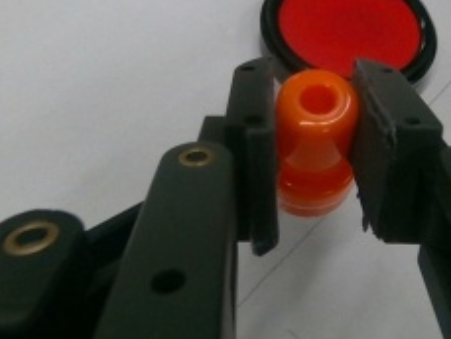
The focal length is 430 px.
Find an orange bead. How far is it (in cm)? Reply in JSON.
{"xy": [316, 109], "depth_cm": 10.4}
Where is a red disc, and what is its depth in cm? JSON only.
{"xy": [345, 20], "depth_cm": 16.3}
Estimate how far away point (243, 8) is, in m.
0.176
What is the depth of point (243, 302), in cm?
11.8
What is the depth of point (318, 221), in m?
0.132
